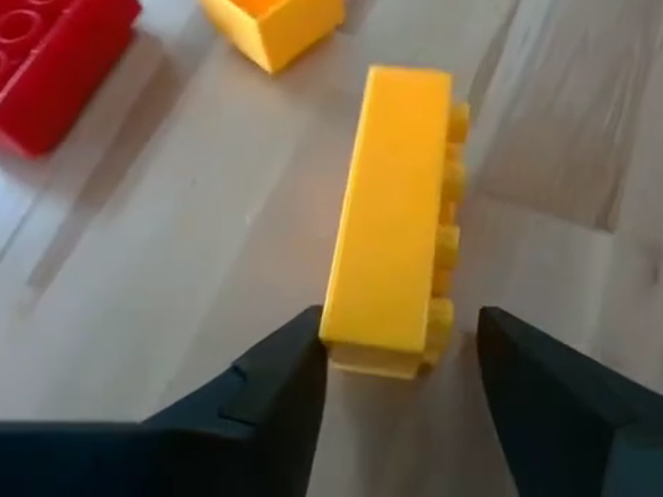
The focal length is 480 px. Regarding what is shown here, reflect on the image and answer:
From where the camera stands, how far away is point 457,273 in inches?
4.74

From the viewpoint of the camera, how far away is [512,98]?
0.140 meters

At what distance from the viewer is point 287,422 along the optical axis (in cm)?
6.7

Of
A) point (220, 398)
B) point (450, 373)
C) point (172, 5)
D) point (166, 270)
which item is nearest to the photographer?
point (220, 398)

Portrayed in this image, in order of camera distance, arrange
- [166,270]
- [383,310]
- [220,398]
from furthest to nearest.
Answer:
[166,270] > [383,310] > [220,398]

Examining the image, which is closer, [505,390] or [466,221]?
[505,390]

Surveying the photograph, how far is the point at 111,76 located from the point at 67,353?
92 mm

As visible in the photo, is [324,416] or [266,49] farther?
[266,49]

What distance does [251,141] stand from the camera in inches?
5.73

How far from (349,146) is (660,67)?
9.8 centimetres

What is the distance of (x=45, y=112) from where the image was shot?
5.73 inches

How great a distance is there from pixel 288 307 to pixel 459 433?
5.0 centimetres

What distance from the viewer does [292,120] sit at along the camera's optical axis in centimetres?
14.7

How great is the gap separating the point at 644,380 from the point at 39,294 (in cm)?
15.3

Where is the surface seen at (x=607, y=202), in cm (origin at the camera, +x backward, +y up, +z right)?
(-12.2, 1.2, 7.4)

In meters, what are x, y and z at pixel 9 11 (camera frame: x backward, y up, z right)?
(-0.150, 0.071, -0.096)

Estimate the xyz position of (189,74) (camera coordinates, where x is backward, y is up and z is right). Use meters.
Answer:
(-0.160, 0.057, -0.046)

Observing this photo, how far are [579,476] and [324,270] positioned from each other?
7.5 cm

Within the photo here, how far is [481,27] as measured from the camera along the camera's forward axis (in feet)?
0.503

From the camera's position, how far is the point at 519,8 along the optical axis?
15.5 cm

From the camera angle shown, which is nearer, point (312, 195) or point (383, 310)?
point (383, 310)

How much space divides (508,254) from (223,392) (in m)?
0.083

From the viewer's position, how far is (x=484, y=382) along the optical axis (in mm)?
100
